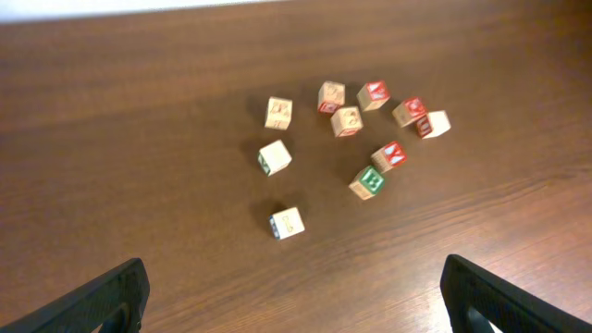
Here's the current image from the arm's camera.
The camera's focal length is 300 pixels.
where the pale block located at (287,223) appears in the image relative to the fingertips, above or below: above
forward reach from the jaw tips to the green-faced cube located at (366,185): 10.8 in
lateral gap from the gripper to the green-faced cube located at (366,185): 3.6 in right
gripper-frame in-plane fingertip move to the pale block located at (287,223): 0.4 in left / 5.6 in down
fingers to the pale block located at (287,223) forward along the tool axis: 8.6 in
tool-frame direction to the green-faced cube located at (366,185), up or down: down
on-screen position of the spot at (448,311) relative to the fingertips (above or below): below
